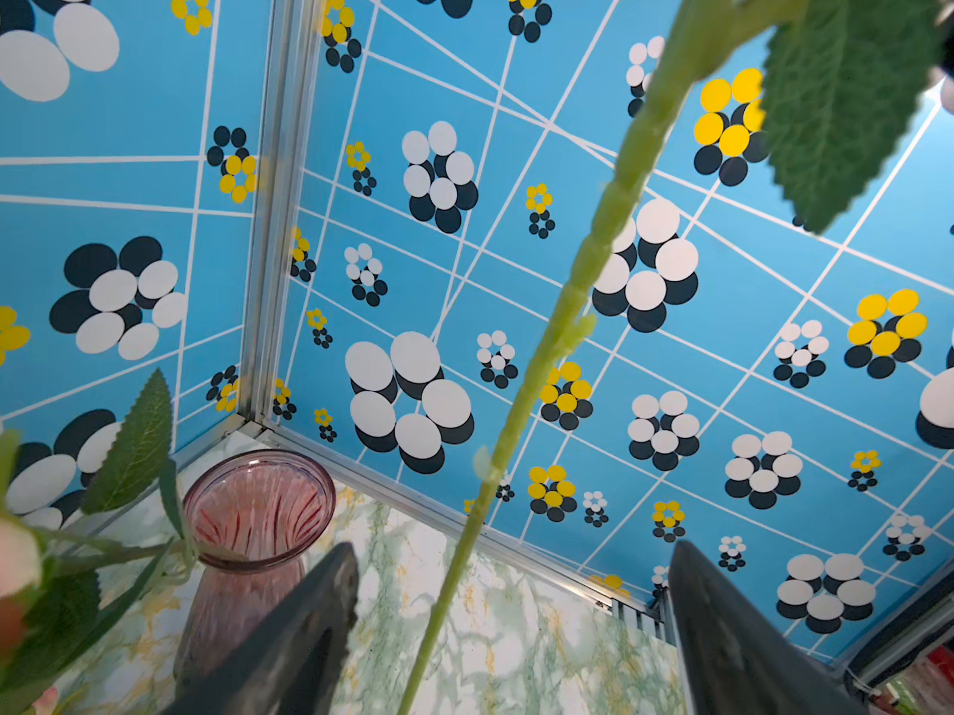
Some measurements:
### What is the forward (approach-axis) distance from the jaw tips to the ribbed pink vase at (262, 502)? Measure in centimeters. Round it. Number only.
16

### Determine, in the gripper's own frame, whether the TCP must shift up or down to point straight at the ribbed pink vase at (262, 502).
down

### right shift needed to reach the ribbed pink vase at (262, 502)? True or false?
false

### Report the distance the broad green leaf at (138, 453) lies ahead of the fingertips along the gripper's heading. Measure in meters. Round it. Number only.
0.05

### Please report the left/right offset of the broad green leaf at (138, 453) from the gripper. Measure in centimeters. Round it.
13 left

